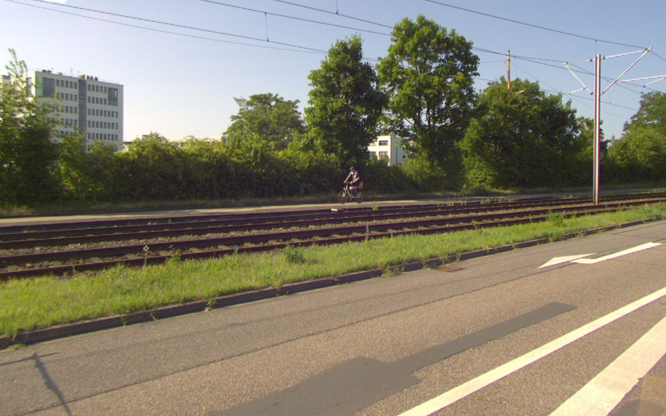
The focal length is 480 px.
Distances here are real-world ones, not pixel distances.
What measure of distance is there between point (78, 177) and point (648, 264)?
63.4 feet

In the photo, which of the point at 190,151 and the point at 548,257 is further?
the point at 190,151

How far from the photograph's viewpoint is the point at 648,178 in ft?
186

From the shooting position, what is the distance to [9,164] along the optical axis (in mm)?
17626

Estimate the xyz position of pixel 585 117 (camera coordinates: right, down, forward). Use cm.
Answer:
(2559, -888, 4972)

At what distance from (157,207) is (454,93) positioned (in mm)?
19503

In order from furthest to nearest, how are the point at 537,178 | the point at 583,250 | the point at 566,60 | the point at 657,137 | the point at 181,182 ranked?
1. the point at 657,137
2. the point at 537,178
3. the point at 566,60
4. the point at 181,182
5. the point at 583,250

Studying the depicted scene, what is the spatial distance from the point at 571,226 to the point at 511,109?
26375mm

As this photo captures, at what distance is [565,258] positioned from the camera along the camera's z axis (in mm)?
8920

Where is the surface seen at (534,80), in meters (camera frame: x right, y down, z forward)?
(16.69, -10.17, 40.09)

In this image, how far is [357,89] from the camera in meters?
26.7

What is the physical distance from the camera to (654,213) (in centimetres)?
1642

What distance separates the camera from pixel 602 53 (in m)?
24.4

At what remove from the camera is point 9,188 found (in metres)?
17.7

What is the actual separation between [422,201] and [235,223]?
12619 millimetres

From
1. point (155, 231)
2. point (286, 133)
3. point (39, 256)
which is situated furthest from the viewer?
point (286, 133)

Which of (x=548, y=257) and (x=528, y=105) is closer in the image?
(x=548, y=257)

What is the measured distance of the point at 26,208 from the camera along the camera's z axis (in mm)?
17648

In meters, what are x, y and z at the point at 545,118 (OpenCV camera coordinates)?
(17.88, -7.29, 41.07)

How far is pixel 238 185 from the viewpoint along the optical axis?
23.8 meters

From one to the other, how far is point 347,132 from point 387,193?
434 cm

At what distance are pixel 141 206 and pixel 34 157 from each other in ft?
14.3

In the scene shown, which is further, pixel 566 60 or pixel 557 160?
pixel 557 160
